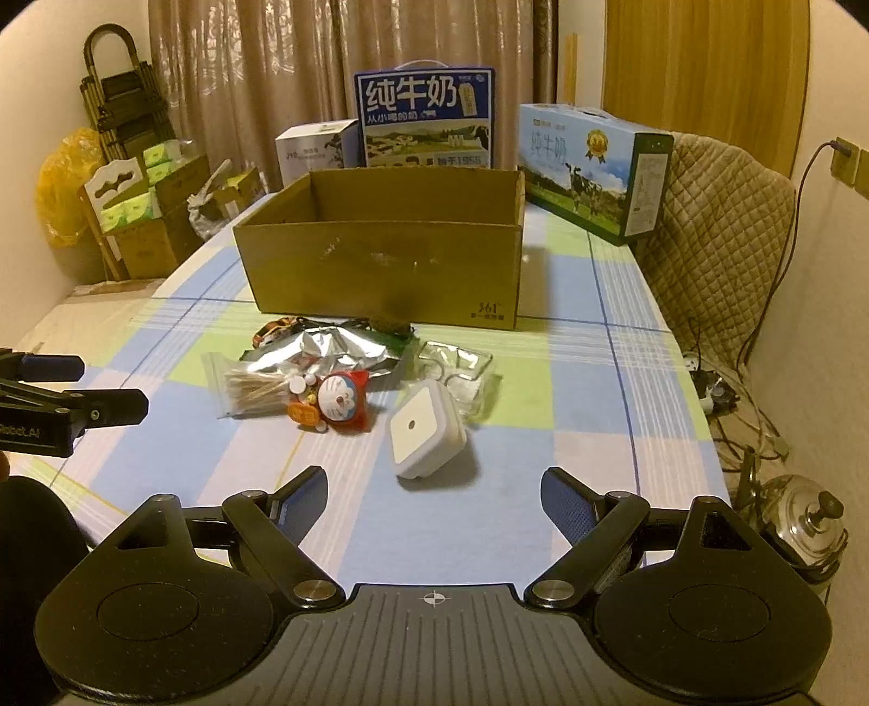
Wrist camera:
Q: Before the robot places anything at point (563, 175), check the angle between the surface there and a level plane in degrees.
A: 89 deg.
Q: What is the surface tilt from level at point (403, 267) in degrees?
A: 89 deg.
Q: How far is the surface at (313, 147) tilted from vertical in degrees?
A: 0 deg.
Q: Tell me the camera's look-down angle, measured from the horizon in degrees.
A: 41 deg.
